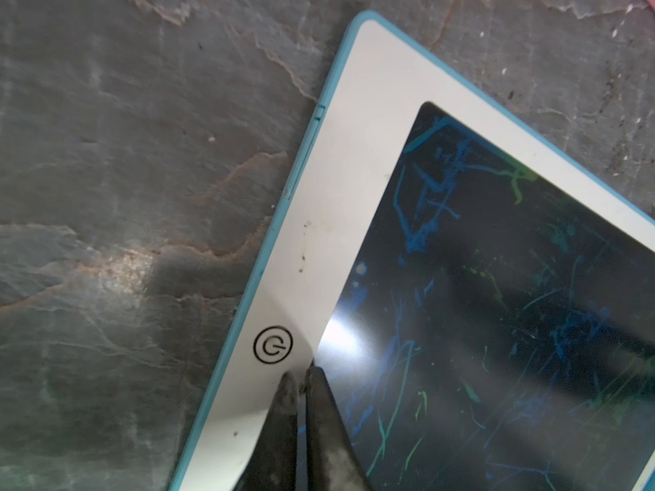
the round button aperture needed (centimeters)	1.3
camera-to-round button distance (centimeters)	9.1
